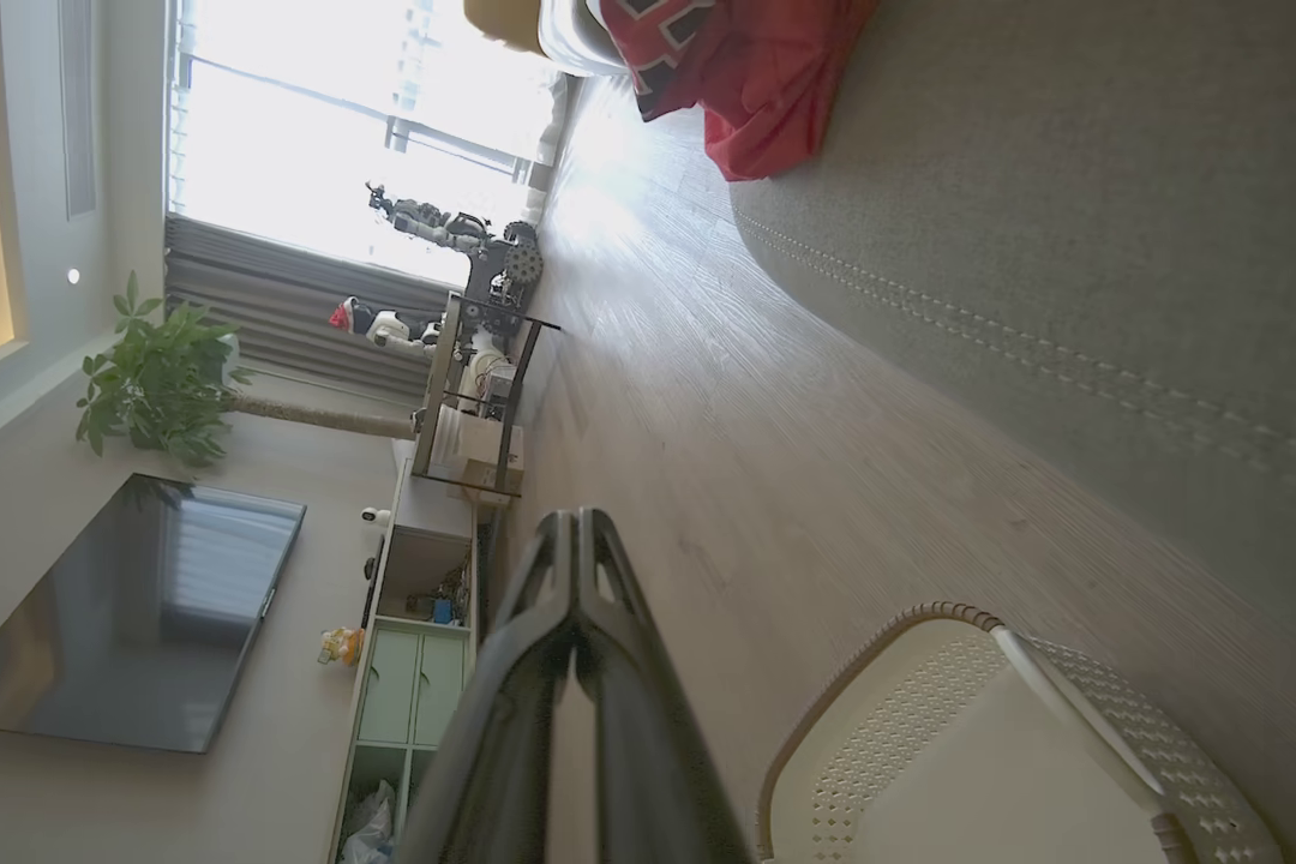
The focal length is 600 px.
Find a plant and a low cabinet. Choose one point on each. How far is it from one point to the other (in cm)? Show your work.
Plant: pixel (159, 384), depth ~ 327.6 cm
Low cabinet: pixel (417, 672), depth ~ 185.4 cm
Difference in the image plane ~ 206.6 cm
Depth difference = 327.6 - 185.4 = 142.2 cm
Straight-line distance = sqrt(difference in the image plane**2 + depth difference**2) = sqrt(206.6**2 + 142.2**2) = 250.8 cm
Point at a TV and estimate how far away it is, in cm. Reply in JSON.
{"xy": [130, 612], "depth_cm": 215.1}
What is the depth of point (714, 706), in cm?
86.4
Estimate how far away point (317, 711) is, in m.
2.010
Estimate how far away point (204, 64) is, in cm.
330.0
